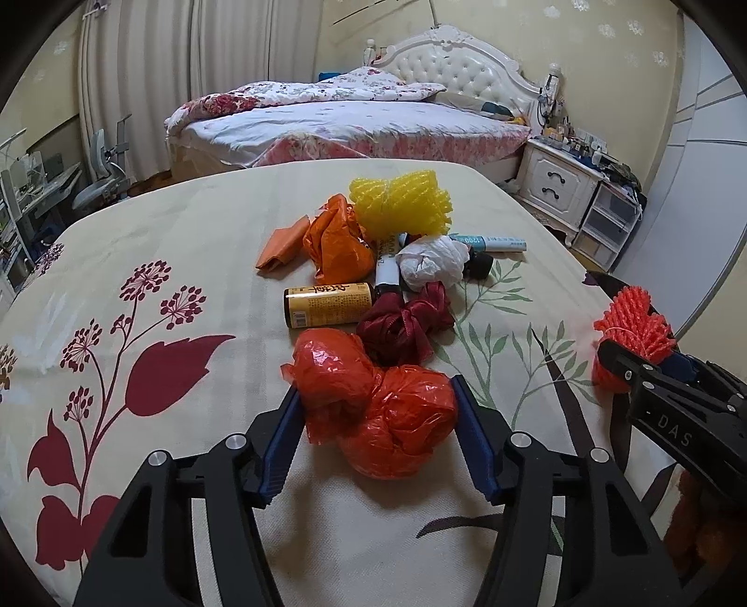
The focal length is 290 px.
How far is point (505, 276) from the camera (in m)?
0.226
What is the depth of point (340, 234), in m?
0.175
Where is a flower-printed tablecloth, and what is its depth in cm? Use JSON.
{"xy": [154, 261], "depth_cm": 20.6}
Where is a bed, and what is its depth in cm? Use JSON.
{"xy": [350, 126], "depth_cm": 63.0}
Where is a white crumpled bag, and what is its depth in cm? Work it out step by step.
Pixel: (432, 261)
Endpoints: (398, 265), (468, 259)
Size in pixels = sqrt((468 - 398)**2 + (265 - 259)**2) = 70 px
Physical size ~ 4.8 cm
Depth = focal length * physical size / size in pixels = 290 * 4.8 / 70 = 19.9 cm
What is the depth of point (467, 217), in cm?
28.8
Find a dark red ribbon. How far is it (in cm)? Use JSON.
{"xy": [402, 327], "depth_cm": 14.7}
